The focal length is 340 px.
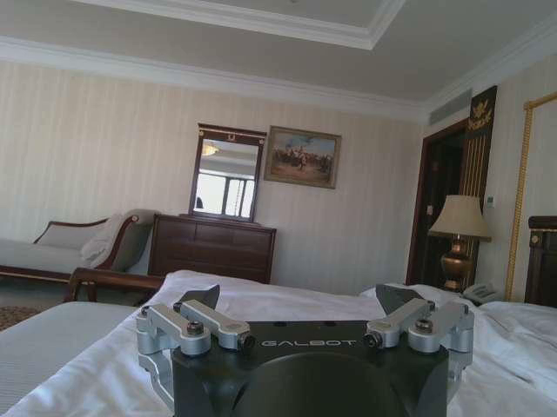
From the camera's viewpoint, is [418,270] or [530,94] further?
[418,270]

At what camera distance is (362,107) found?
382.3 centimetres

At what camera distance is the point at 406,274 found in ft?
12.49

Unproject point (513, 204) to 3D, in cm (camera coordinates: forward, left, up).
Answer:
(235.3, -161.8, 5.7)

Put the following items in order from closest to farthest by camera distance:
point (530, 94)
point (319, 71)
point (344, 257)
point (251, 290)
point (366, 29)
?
point (251, 290) → point (530, 94) → point (366, 29) → point (319, 71) → point (344, 257)

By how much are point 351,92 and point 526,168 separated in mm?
2013

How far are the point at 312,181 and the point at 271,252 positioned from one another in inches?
38.93

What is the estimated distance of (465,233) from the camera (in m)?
2.39

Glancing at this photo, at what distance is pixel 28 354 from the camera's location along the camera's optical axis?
105.8cm

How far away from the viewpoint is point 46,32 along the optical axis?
3263 millimetres

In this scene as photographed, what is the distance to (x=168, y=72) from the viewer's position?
366.9cm

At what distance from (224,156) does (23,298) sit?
2.21 meters

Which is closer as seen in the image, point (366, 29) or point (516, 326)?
point (516, 326)

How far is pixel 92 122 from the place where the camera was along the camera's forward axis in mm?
3602

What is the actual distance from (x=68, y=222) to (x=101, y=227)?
365 mm

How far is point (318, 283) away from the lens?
3761mm

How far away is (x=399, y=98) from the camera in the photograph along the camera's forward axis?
378.8cm

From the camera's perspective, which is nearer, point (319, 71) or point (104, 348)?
point (104, 348)

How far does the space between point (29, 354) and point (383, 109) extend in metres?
3.75

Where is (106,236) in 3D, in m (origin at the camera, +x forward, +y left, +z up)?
(3.092, 1.565, -0.218)

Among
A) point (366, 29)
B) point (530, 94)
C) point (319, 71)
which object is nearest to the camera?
point (530, 94)

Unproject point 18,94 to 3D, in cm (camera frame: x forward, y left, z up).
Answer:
(354.2, 271.2, 123.6)

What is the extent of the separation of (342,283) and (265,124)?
6.367 feet
